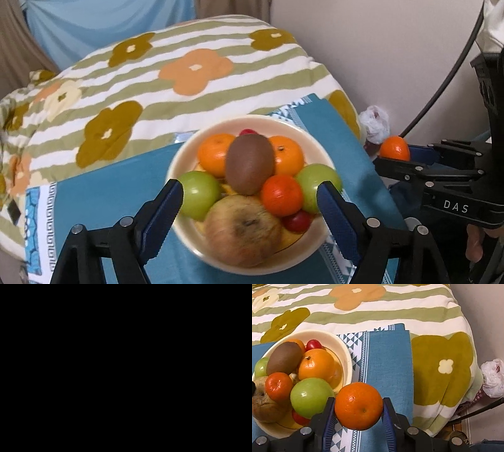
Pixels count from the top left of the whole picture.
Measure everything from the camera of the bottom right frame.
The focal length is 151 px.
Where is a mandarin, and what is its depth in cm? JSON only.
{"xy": [358, 406], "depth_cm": 10.2}
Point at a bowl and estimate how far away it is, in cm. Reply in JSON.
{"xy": [345, 353], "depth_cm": 22.6}
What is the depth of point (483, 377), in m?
0.438
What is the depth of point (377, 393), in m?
0.113
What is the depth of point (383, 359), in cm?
24.0
